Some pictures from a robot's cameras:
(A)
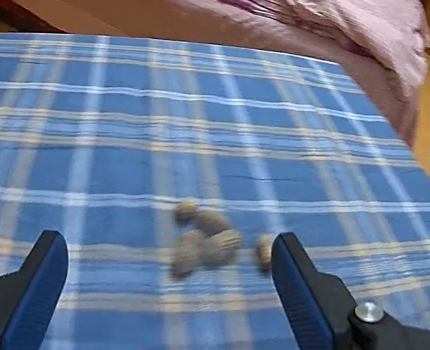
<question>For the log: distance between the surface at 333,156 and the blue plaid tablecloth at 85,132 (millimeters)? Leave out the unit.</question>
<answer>241</answer>
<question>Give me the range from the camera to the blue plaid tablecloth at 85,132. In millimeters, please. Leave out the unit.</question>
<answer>324</answer>
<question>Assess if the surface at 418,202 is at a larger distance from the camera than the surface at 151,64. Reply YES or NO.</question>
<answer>NO.</answer>
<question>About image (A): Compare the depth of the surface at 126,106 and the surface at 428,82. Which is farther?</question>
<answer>surface at 428,82</answer>
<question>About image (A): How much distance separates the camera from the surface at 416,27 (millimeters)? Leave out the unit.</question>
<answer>1224</answer>
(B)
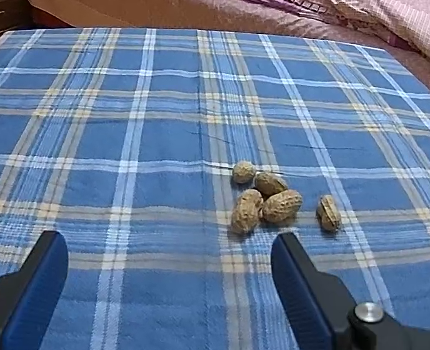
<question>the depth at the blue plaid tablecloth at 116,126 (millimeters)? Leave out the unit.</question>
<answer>304</answer>
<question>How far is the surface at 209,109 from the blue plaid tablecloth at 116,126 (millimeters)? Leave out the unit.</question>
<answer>85</answer>
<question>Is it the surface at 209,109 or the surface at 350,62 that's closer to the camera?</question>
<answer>surface at 209,109</answer>
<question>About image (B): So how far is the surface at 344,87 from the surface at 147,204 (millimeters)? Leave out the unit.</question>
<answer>275</answer>
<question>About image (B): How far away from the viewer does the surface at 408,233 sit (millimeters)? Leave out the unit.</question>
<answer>244</answer>
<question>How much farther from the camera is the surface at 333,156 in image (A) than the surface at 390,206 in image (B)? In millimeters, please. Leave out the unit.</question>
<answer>111</answer>
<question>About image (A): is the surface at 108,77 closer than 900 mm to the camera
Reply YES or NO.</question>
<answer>YES.</answer>
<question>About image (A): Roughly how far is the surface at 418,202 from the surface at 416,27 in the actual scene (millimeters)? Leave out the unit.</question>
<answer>1174</answer>
